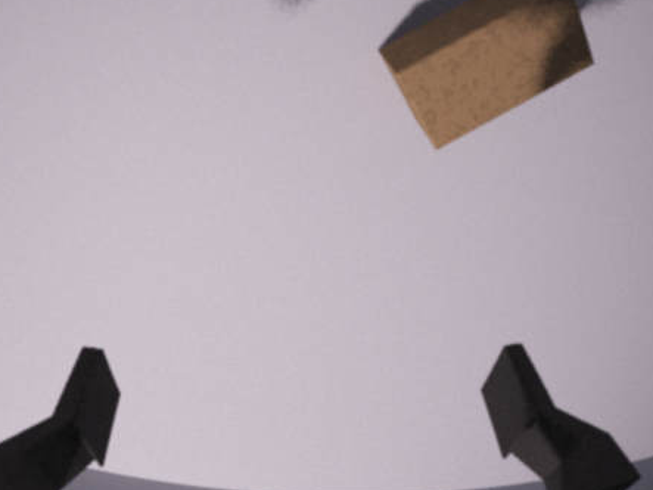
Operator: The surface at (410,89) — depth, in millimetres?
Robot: 173 millimetres or so.
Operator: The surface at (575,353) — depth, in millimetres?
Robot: 362 millimetres or so.
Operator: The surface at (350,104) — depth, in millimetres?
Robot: 215 millimetres or so.
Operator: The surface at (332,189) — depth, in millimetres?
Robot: 243 millimetres or so.
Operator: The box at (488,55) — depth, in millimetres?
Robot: 167 millimetres or so.
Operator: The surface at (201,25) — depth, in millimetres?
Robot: 185 millimetres or so.
